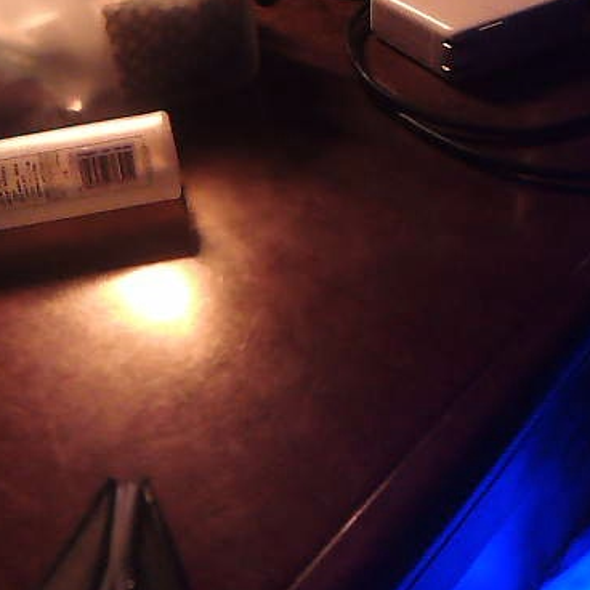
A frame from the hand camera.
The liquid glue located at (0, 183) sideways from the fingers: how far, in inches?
Close to 2.9 inches left.
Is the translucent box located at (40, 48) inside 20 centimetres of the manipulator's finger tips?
No.
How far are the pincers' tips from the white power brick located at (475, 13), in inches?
It measures 12.9 inches.
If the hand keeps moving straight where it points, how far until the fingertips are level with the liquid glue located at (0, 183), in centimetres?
19.4 centimetres more.
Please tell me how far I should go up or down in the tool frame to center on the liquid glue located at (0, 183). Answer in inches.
Shift 2.6 inches down.
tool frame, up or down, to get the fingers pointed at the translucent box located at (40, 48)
Move the gripper down.
